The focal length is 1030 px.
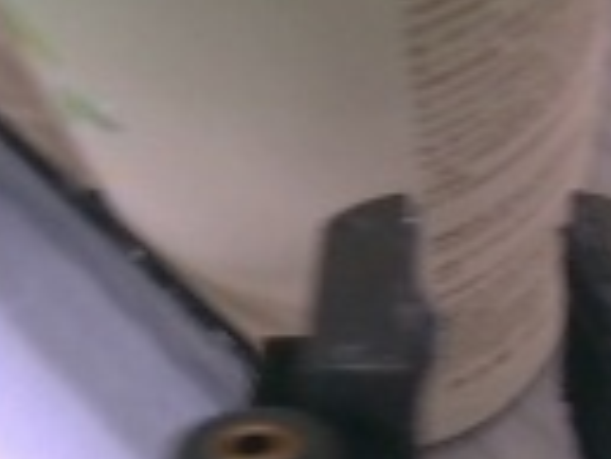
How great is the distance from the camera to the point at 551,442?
0.641ft

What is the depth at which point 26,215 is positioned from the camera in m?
0.245

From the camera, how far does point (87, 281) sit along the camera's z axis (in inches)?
9.19

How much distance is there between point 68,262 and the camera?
0.777ft

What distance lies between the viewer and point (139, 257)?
0.139 metres
